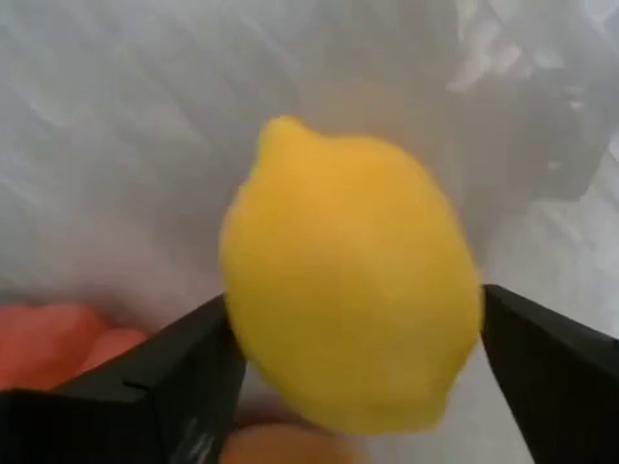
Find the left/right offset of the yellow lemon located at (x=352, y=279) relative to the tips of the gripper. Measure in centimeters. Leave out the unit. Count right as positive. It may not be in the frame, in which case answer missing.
-0.5
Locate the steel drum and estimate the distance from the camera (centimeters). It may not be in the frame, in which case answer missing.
missing
